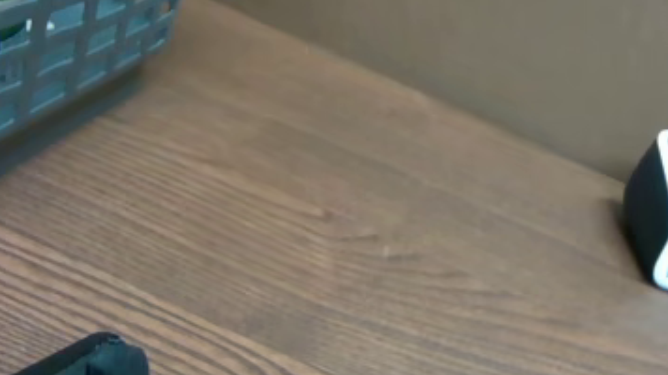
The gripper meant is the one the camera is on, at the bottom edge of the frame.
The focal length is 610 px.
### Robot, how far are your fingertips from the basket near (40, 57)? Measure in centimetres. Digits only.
26.9

